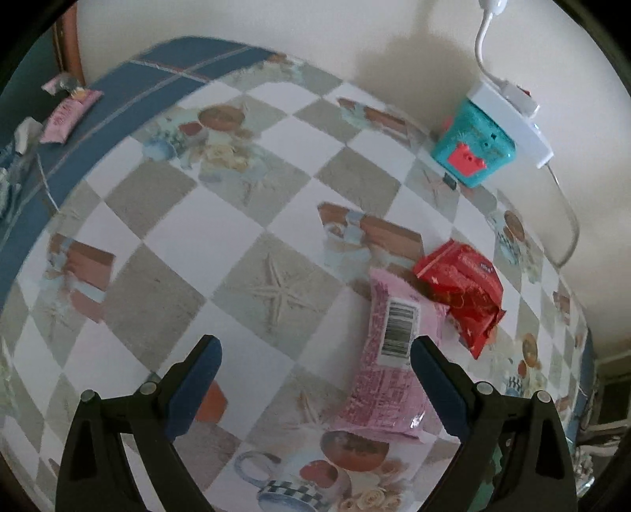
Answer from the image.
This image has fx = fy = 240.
Next: the pink snack packet at pixel x=390, y=354 or the red foil packet at pixel x=461, y=291, which is closer to the camera?
The pink snack packet
Calculate the distance from the red foil packet at pixel x=461, y=291 to the checkered tablecloth at pixel x=244, y=220. Answer in inches.
~6.2 inches
From this vantage point, how far off is the point at x=478, y=93? Answer in inches.
~6.1 inches
Estimate the distance between the camera and the point at x=150, y=182. Answer in inches.
~5.9 inches
Is the separation between the checkered tablecloth at pixel x=244, y=220 and the camera under 10 inches? True or false?
True
Now determine: the point at x=503, y=190 or the point at x=404, y=441, which is farther from the camera?
The point at x=503, y=190
